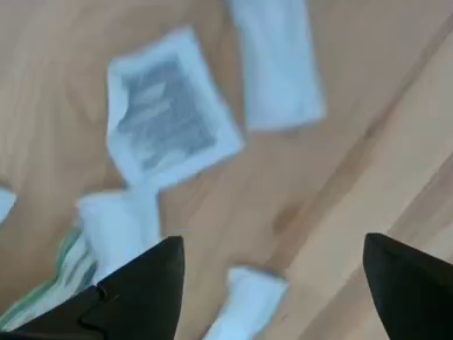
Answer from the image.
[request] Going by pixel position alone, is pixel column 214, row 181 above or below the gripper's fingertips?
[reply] above
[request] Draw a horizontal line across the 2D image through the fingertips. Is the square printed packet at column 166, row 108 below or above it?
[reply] above
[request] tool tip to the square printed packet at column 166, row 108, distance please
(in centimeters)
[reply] 7.3 cm
